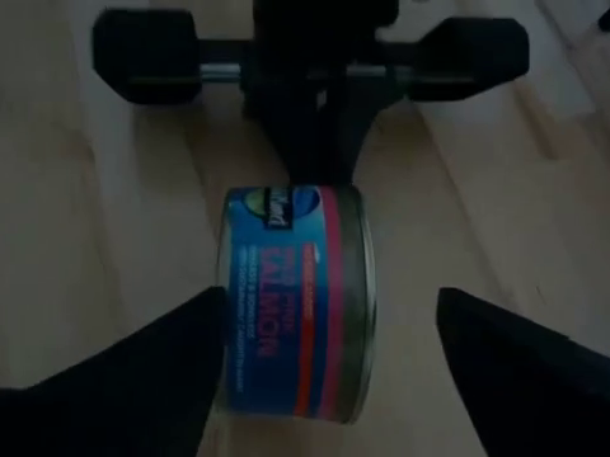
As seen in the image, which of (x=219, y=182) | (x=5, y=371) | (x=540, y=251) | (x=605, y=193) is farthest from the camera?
(x=605, y=193)

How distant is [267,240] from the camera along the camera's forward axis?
0.114m

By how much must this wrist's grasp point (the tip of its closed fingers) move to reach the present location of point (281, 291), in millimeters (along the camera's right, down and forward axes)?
(-14, -3, -1)

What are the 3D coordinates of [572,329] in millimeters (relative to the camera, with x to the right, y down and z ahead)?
(139, 53, 218)

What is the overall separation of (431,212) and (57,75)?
0.210 m

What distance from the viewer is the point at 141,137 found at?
0.678 feet

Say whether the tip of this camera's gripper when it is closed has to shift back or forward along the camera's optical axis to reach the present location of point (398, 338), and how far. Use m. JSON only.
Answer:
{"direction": "forward", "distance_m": 0.087}

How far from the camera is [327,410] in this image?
0.392 feet

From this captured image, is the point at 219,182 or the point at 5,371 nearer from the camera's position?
the point at 5,371

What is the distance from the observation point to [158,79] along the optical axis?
0.177 metres

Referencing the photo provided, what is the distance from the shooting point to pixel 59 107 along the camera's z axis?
0.203 m

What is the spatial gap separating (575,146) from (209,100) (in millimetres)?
229

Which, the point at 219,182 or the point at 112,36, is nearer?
the point at 112,36

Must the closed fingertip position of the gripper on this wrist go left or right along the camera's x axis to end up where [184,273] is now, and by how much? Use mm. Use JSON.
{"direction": "left", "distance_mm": 62}

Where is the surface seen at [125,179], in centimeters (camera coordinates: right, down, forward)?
(-8.7, -2.4, 19.7)

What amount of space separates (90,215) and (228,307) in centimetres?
11.5

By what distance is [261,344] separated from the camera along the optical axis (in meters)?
0.108

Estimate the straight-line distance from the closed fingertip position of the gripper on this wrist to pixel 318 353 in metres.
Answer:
0.015

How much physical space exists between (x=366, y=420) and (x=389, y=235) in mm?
89

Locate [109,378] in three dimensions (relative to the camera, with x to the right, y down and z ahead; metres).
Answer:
(-0.028, 0.021, 0.057)

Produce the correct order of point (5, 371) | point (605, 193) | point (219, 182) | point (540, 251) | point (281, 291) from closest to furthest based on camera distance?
point (281, 291), point (5, 371), point (219, 182), point (540, 251), point (605, 193)

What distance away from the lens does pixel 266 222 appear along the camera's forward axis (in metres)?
0.116

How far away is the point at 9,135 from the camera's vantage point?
19.3 centimetres

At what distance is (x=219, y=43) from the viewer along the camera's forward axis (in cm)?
18.9

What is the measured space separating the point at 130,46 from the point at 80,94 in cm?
5.7

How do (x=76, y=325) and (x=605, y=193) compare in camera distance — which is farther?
(x=605, y=193)

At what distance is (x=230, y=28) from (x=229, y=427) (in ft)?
0.706
